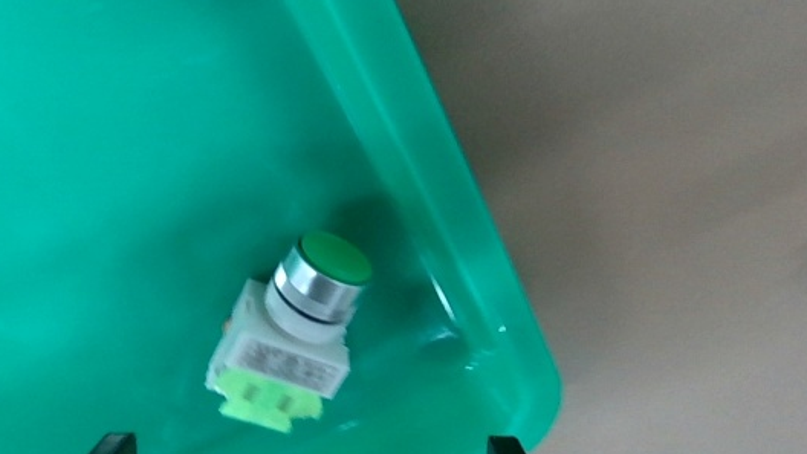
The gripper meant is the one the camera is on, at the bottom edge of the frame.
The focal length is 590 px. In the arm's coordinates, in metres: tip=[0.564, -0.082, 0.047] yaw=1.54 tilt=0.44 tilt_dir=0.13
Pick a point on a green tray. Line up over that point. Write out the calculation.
Green tray: pixel (42, 158)
Where the gripper would land: (312, 380)
Error right in the picture: about -0.076 m
Error up in the picture: about 0.067 m
Picture right, in the arm's axes = (cos(yaw), sin(yaw)) = (cos(1.54), sin(1.54)) = (0.031, 1.000)
Picture up, in the arm's axes = (-sin(yaw), cos(yaw)) = (-1.000, 0.031)
Move = error right * picture right + error up * picture up = -0.076 * (0.031, 1.000) + 0.067 * (-1.000, 0.031) = (-0.069, -0.074) m
Goal = tip + move = (0.564, -0.082) + (-0.069, -0.074) = (0.495, -0.156) m
Distance to move = sqrt((-0.069)^2 + (-0.074)^2) = 0.101 m
Lined up before the move (within 0.02 m)? 0.101 >= 0.02, so no
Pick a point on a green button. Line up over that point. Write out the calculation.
Green button: pixel (294, 326)
Where the gripper would land: (312, 380)
Error right in the picture: about -0.004 m
Error up in the picture: about 0.020 m
Picture right, in the arm's axes = (cos(yaw), sin(yaw)) = (cos(1.54), sin(1.54)) = (0.031, 1.000)
Picture up, in the arm's axes = (-sin(yaw), cos(yaw)) = (-1.000, 0.031)
Move = error right * picture right + error up * picture up = -0.004 * (0.031, 1.000) + 0.020 * (-1.000, 0.031) = (-0.020, -0.003) m
Goal = tip + move = (0.564, -0.082) + (-0.020, -0.003) = (0.544, -0.085) m
Distance to move = sqrt((-0.020)^2 + (-0.003)^2) = 0.02022 m
Lined up before the move (within 0.02 m)? 0.02022 >= 0.02, so no
